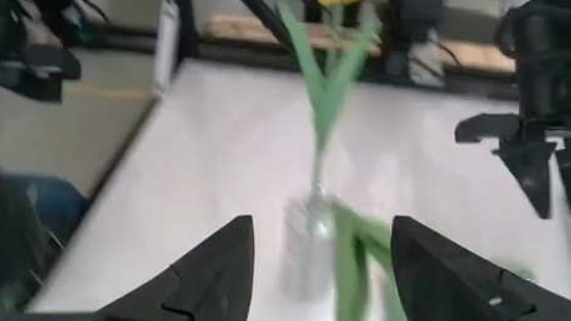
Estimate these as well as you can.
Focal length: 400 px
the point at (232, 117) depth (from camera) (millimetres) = 616
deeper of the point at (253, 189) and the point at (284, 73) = point at (284, 73)
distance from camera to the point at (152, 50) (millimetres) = 712
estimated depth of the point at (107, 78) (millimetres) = 674
